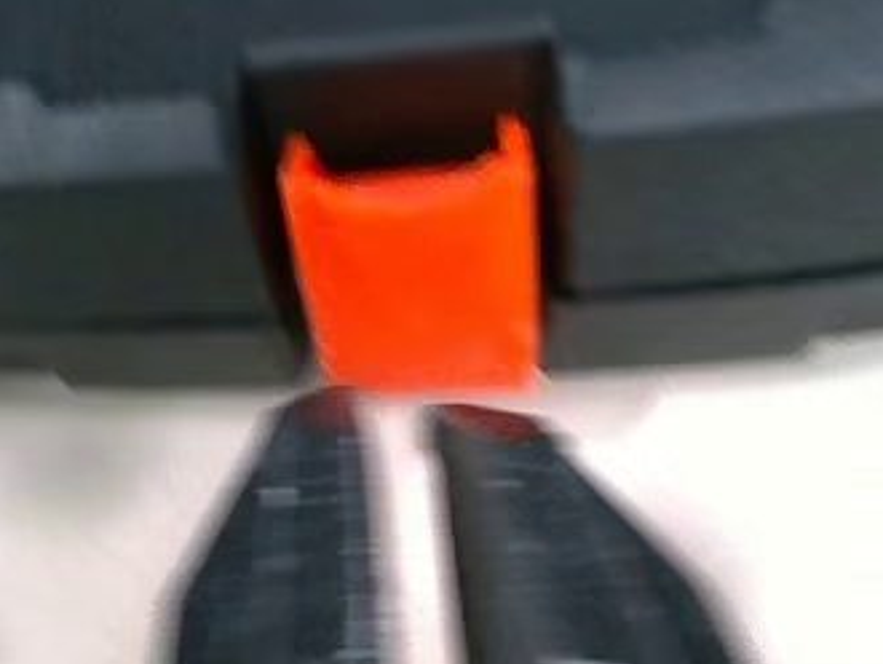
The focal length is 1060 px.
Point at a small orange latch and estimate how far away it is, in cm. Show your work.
Location: (418, 261)
Endpoints: (299, 272), (536, 250)
Size in pixels = √((536 - 299)² + (272 - 250)²) = 238 px
Real size ≈ 3.0 cm
Depth = focal length × real size / size in pixels = 1060 × 3.0 / 238 = 13.4 cm
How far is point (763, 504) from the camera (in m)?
0.145
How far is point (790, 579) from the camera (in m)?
0.138
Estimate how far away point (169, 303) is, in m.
0.150
